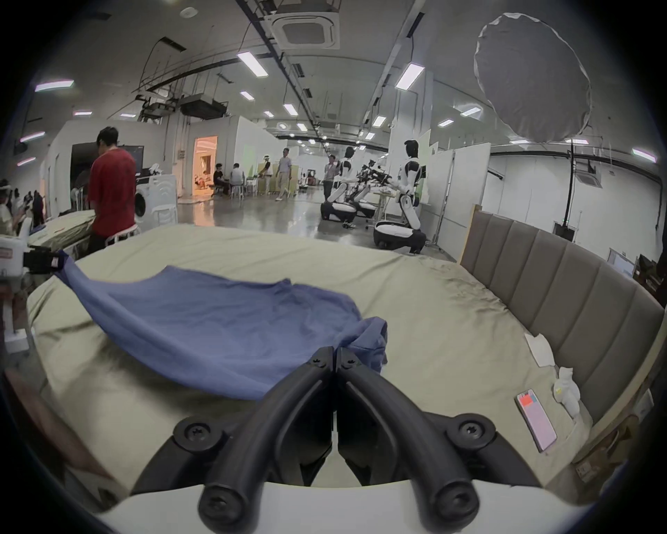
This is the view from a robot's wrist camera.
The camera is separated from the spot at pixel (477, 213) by 89.2 centimetres.
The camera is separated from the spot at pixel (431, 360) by 37.0 centimetres.
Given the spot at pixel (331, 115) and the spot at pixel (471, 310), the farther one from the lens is the spot at pixel (331, 115).
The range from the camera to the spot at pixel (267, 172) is 670.1 centimetres.
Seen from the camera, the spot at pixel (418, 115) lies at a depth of 459.6 centimetres.
